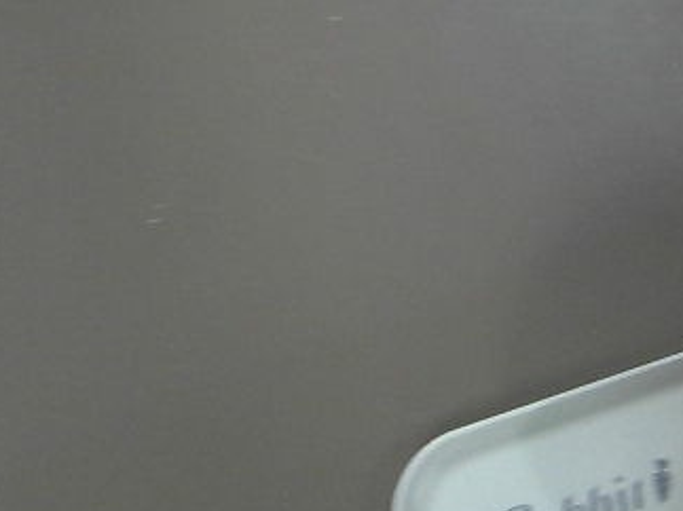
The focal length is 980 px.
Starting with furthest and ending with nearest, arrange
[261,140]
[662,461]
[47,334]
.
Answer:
[261,140], [47,334], [662,461]

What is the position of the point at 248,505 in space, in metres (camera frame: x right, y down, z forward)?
(-0.037, 0.101, 0.407)

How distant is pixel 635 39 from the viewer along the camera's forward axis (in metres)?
0.48

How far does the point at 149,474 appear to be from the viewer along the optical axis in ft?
1.35

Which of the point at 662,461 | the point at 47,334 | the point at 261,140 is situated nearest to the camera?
the point at 662,461

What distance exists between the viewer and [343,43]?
481mm

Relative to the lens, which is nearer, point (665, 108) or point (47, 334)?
point (47, 334)

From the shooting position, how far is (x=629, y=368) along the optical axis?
1.386 feet

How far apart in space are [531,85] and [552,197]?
6.0 centimetres

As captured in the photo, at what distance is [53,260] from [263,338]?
101mm

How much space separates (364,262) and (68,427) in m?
0.14

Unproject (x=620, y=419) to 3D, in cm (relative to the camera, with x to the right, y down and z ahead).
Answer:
(11.8, 6.9, 41.3)

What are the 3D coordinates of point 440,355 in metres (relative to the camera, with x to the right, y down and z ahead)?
(0.043, 0.043, 0.426)

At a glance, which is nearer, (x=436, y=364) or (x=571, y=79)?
(x=436, y=364)

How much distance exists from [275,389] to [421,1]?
20.8 cm

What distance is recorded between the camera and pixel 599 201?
17.70 inches

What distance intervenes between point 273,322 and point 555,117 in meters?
0.17

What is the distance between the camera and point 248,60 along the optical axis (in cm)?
47.9

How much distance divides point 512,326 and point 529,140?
3.63 inches

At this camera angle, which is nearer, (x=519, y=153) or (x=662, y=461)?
(x=662, y=461)

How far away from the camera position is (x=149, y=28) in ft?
1.59

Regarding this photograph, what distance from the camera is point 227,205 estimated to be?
45.3 cm

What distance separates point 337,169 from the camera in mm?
458
